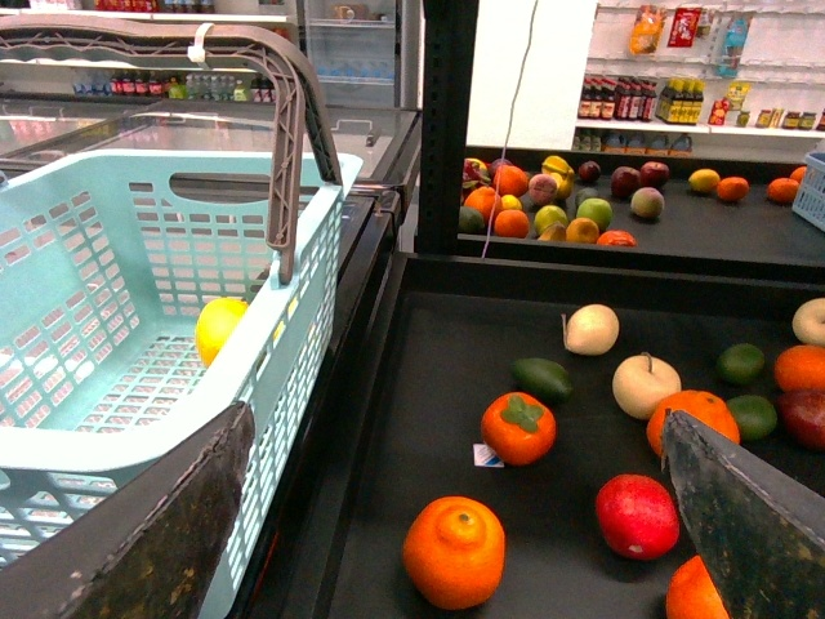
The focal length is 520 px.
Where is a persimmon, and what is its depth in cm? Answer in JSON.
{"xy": [517, 427], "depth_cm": 58.9}
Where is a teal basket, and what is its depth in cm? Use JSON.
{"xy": [142, 323], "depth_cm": 54.1}
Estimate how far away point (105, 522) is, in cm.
6.6
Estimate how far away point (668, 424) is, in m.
0.102
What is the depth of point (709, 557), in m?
0.088
